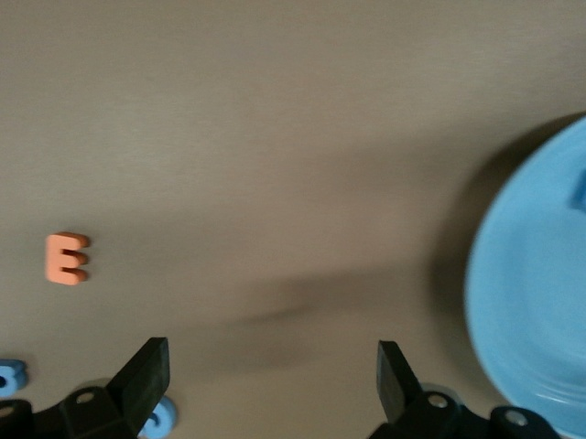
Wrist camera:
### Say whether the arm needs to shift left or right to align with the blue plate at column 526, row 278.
Right

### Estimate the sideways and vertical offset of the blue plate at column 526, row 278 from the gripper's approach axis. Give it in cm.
14.6 cm right, 2.6 cm up

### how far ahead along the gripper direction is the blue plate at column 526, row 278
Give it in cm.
Approx. 4.7 cm

